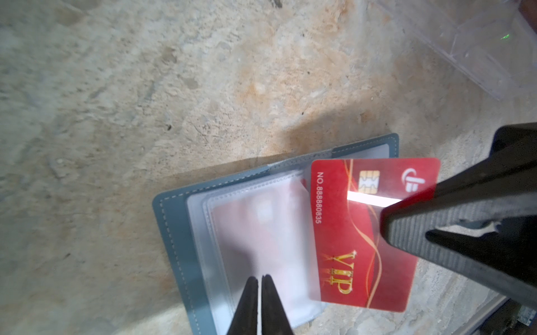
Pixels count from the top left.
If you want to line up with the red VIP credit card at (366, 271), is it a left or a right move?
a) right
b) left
a) right
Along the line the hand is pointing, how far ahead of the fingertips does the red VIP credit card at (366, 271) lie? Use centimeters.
0.9cm
